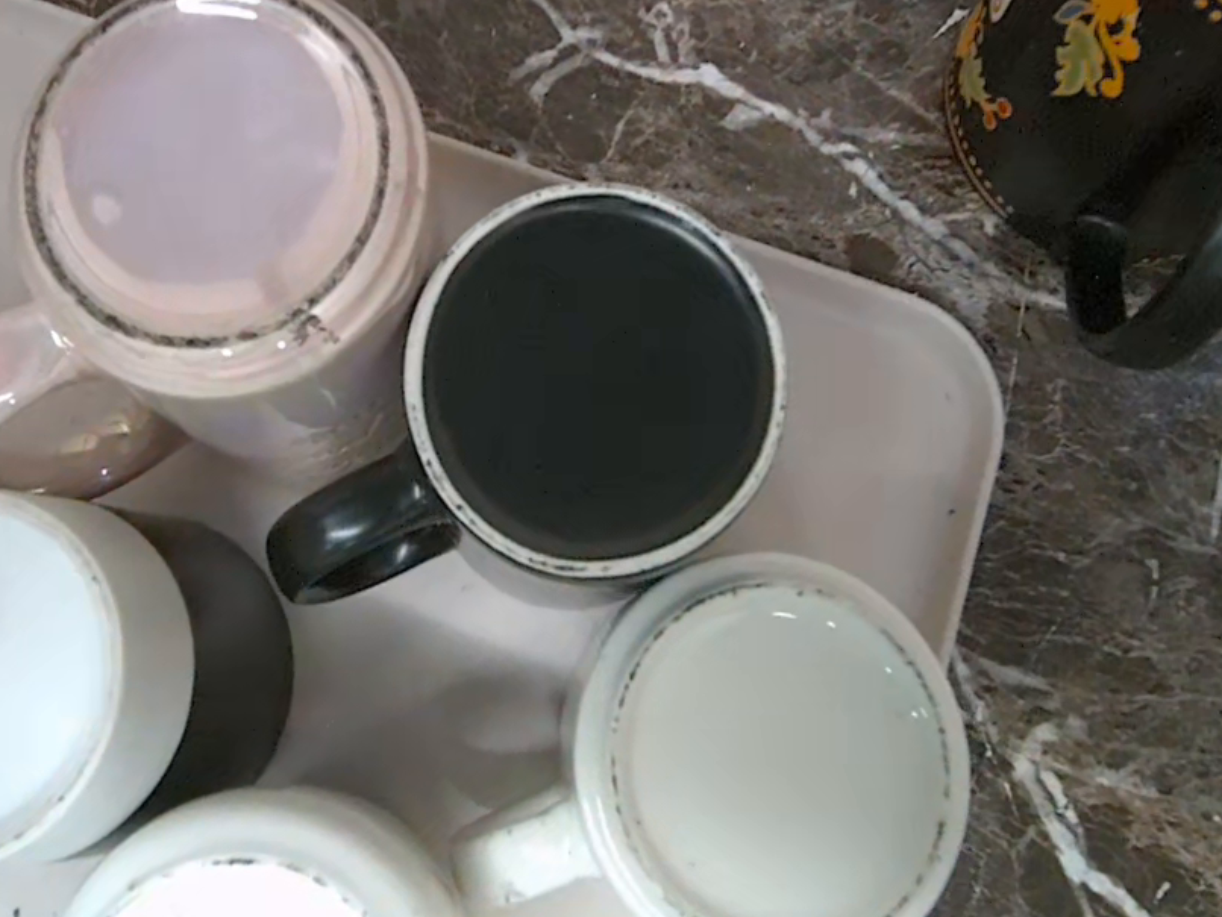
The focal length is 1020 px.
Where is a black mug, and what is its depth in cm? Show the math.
Location: (592, 337)
Opposite edges: (406, 353), (707, 542)
Span in pixels = sqrt((707 - 406)**2 + (542 - 353)**2) = 355 px
Physical span ~ 7.1 cm
Depth = focal length * physical span / span in pixels = 1020 * 7.1 / 355 = 20.4 cm
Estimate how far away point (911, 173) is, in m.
0.323
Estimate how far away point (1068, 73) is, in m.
0.264
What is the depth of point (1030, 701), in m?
0.291
